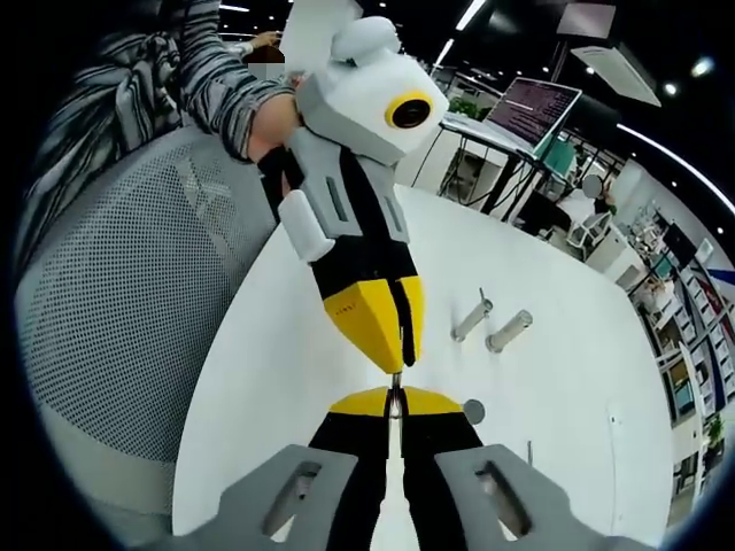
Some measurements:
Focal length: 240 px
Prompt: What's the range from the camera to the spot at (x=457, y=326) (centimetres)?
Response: 27.4 centimetres.

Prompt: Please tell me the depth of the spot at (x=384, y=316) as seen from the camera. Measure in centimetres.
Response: 10.6 centimetres.

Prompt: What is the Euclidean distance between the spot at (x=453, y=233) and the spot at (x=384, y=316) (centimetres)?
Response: 34.3 centimetres.

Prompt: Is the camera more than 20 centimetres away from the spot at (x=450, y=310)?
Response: Yes.

